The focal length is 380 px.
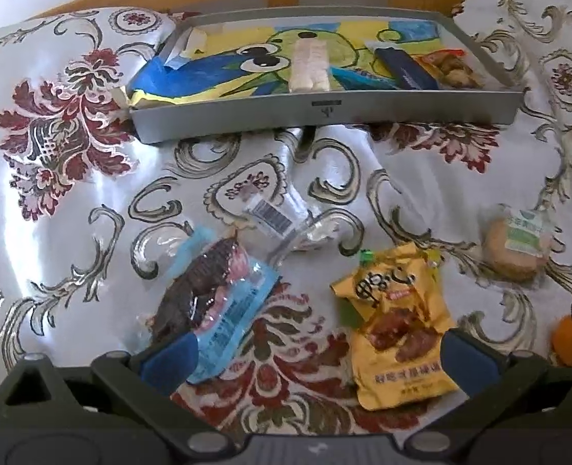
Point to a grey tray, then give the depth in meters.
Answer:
(321, 114), 0.301 meters

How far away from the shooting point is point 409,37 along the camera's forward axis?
17.14 inches

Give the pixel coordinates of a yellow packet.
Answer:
(393,319)

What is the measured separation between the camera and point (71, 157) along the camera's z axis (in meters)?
0.284

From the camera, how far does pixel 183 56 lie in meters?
0.410

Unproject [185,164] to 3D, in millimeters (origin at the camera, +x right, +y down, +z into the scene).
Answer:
(-89, -60, 324)

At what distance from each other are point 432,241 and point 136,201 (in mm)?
231

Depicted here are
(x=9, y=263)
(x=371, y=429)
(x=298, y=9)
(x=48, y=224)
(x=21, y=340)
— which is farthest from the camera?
(x=298, y=9)

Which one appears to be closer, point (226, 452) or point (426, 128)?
point (226, 452)

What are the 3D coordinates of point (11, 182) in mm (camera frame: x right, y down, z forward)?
(-227, -41, 250)

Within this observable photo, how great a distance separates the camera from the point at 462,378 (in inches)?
4.31

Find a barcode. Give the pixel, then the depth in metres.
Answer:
(280, 222), 0.244 metres

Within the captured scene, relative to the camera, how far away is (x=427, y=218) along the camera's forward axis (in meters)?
0.269

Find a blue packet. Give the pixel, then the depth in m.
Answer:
(214, 293), 0.226 m

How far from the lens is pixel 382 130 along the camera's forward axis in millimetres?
308

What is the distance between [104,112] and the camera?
0.308 m

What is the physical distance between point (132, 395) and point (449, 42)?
502mm

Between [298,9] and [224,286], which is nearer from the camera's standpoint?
[224,286]

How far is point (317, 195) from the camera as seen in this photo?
0.856ft

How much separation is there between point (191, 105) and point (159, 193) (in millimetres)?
76

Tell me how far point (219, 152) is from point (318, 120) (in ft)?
0.301

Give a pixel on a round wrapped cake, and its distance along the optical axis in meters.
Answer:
(513, 248), 0.223 meters
